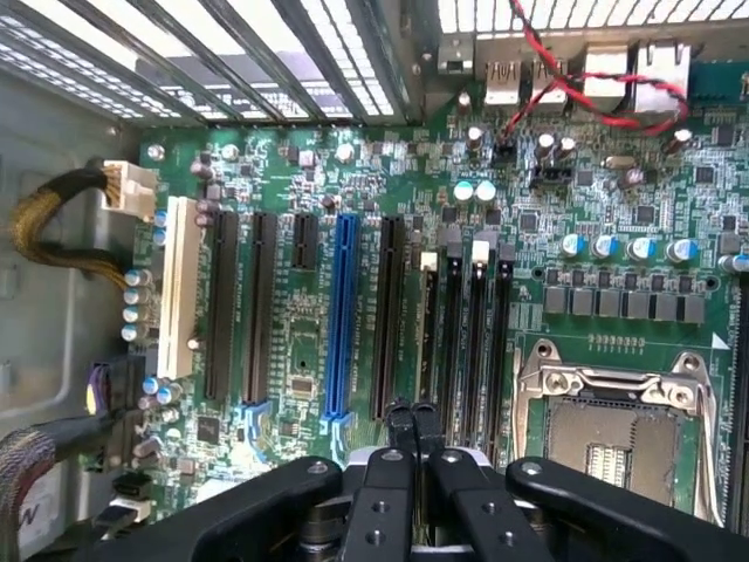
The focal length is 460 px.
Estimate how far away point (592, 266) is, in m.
0.191
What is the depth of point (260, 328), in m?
0.213
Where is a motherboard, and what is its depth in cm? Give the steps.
Position in the image: (534, 281)
Endpoints: (125, 310), (737, 312)
Apparent size = sqrt((737 - 125)^2 + (312 - 310)^2) = 612 px
Physical size: about 27.1 cm
Distance = focal length * physical size / apparent size = 460 * 27.1 / 612 = 20.4 cm
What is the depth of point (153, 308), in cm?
23.3
